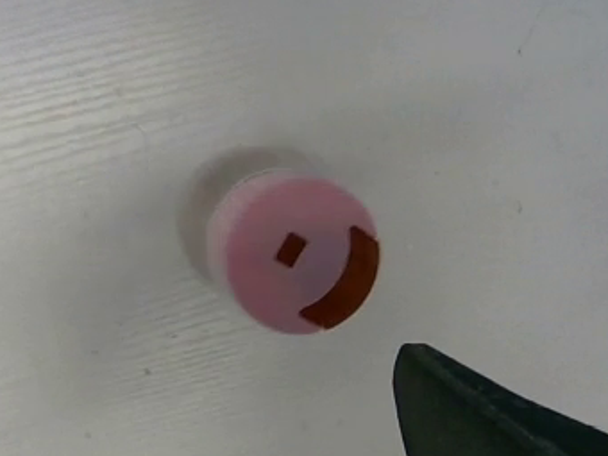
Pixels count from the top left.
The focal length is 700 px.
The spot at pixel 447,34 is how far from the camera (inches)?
12.2 in
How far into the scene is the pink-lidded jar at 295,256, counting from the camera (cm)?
19.9 cm
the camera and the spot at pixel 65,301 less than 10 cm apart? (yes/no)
No
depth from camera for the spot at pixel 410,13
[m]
0.306 m
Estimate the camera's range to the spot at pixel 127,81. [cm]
28.3 cm
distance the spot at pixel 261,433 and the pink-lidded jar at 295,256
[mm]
144 mm
